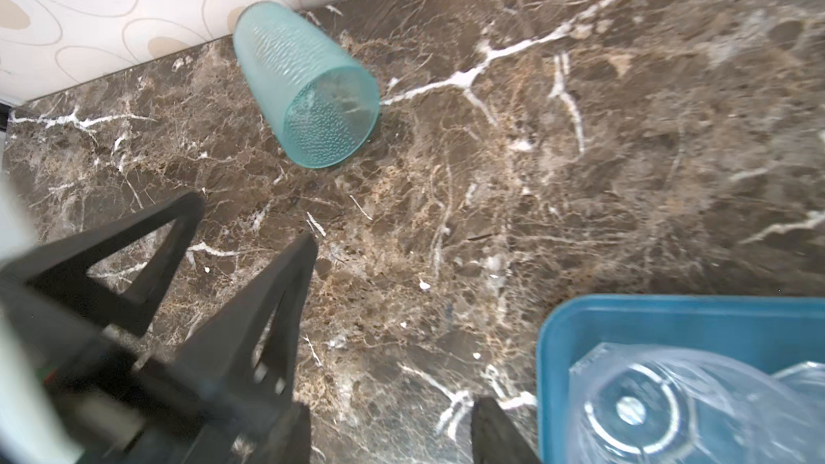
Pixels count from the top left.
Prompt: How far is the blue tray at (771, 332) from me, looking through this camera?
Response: 18.4 centimeters.

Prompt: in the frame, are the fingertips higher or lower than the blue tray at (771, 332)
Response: Lower.

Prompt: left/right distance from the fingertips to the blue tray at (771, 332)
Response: 20.4 centimeters right.

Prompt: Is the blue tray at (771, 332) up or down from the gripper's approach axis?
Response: Down.

